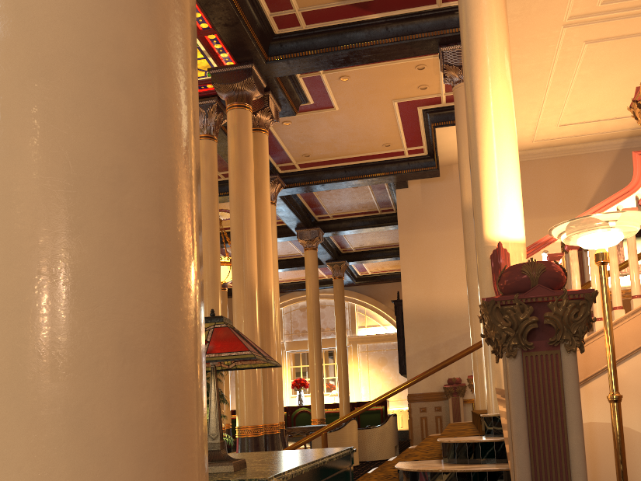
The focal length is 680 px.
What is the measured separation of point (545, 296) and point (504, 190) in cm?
213

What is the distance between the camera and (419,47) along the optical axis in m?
9.66

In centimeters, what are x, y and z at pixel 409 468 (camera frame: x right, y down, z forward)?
(57, 141, 405)

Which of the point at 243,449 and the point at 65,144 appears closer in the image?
the point at 65,144

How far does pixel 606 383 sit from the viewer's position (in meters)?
4.45

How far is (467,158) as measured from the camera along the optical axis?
30.6ft

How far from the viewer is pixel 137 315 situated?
60cm

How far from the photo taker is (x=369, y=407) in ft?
22.0

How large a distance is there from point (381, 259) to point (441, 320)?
7.61 metres

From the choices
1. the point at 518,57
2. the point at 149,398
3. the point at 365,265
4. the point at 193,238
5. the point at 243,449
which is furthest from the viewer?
the point at 365,265

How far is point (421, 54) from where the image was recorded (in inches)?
387

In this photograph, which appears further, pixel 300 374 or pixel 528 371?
pixel 300 374

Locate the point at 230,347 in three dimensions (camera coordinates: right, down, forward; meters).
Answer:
(-0.23, 0.28, 1.73)

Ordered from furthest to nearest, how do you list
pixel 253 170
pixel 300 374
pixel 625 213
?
pixel 300 374 > pixel 253 170 > pixel 625 213

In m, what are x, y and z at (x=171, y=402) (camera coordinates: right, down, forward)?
(-0.14, 0.15, 0.61)

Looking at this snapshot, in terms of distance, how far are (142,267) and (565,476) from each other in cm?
252

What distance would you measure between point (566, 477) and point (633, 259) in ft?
7.91

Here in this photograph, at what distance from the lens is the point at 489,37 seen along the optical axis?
507 cm

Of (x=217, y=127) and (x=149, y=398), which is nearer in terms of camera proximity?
(x=149, y=398)

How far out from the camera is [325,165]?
14.5 meters

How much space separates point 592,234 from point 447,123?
859 cm

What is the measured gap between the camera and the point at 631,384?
4416mm

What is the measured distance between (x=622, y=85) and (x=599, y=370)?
8946 millimetres
